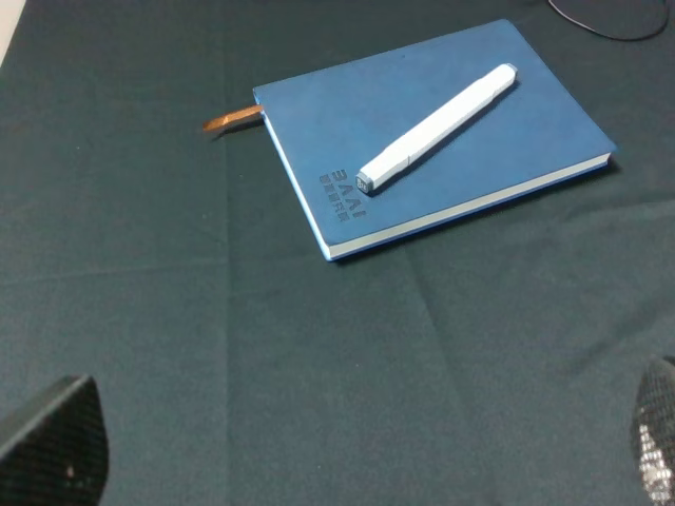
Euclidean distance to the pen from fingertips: 33cm.
